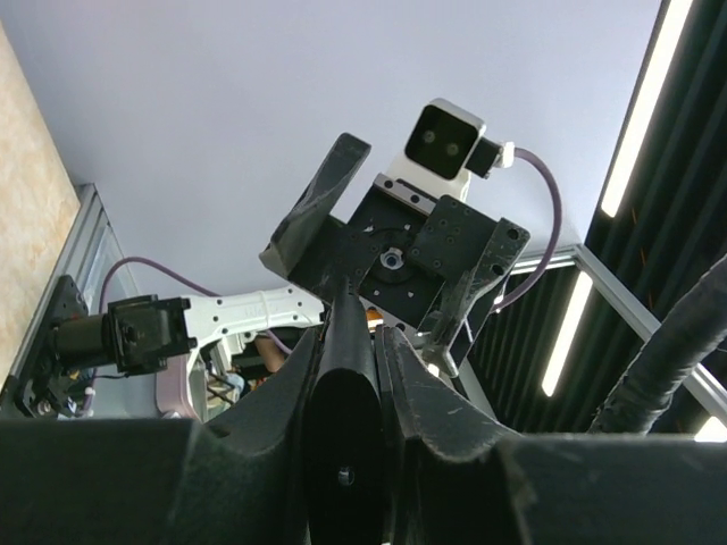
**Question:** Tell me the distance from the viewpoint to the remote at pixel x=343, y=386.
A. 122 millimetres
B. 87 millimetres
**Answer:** B

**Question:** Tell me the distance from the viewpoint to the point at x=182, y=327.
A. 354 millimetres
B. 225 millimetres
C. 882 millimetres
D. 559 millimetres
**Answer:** D

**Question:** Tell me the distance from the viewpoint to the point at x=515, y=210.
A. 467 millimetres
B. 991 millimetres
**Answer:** B

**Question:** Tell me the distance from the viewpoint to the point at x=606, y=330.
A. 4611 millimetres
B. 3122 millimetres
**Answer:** B

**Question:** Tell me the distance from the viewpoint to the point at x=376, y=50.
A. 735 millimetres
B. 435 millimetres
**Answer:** A

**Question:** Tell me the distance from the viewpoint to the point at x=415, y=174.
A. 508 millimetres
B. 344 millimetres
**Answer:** B

